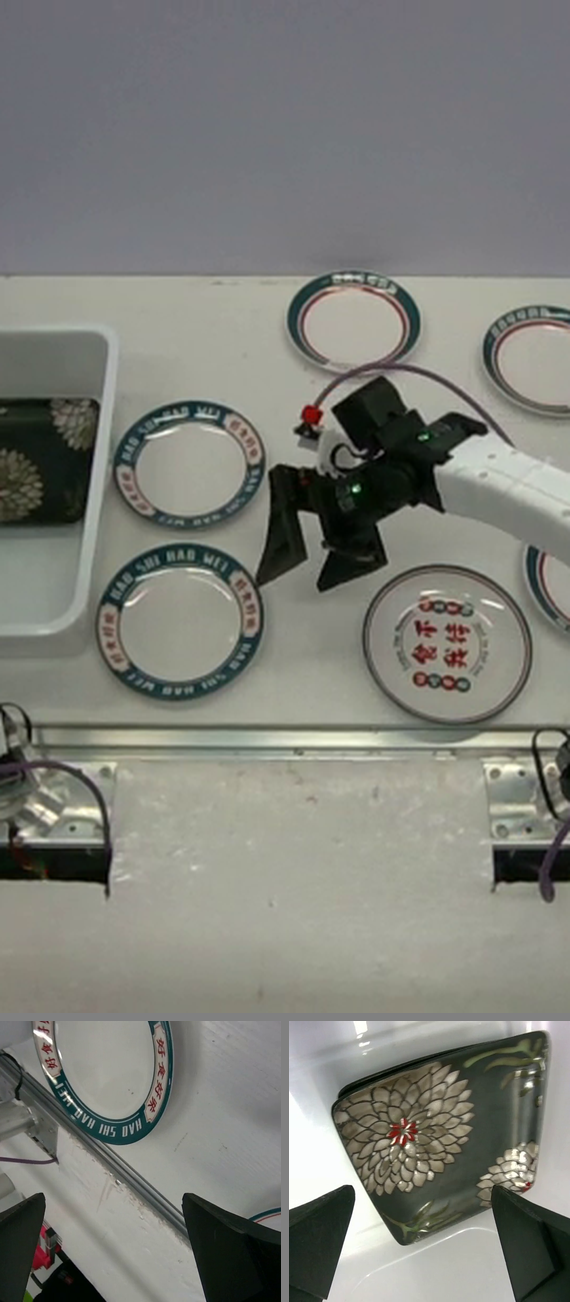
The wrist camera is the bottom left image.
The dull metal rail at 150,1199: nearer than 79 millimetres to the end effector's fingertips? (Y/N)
N
